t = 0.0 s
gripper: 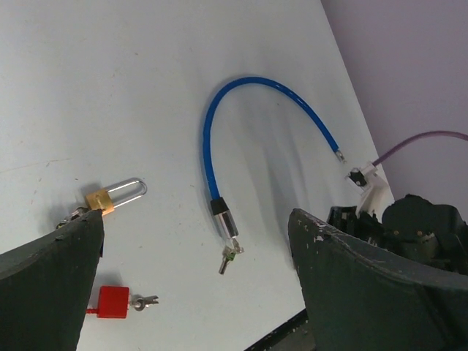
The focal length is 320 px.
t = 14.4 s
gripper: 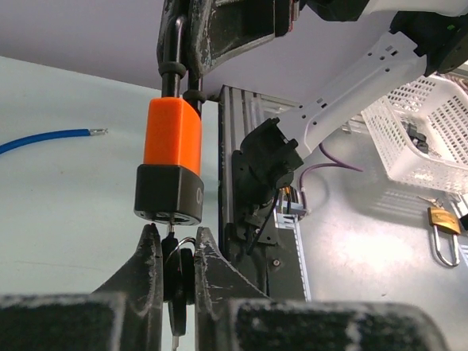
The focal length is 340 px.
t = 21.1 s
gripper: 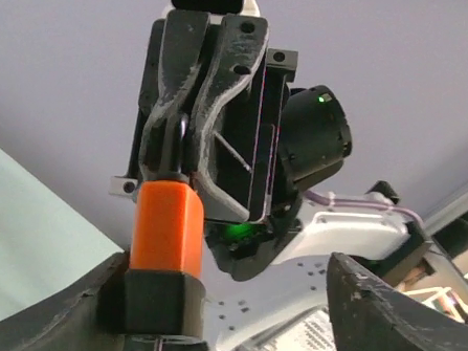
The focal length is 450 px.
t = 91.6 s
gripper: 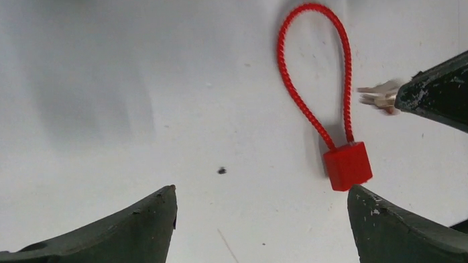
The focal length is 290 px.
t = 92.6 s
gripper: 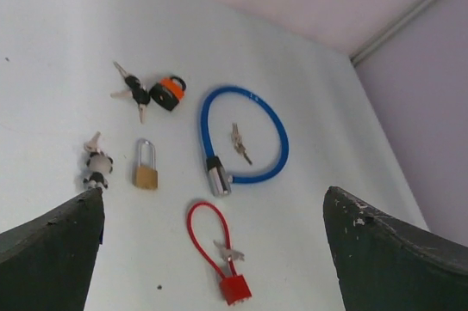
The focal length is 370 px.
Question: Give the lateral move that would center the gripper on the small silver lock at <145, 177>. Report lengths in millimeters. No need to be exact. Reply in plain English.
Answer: Looks like 89 mm to the left.

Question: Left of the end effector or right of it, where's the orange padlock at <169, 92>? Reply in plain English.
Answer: Left!

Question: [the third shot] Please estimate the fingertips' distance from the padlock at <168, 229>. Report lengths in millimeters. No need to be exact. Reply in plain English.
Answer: Roughly 36 mm.

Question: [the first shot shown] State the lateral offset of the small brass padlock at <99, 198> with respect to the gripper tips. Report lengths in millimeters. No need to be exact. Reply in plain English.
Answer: Just about 114 mm to the left.

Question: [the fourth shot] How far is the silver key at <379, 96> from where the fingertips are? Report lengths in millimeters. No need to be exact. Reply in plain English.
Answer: About 156 mm.

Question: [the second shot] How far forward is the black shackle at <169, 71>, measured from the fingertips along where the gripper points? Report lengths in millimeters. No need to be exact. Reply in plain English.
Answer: Approximately 42 mm.

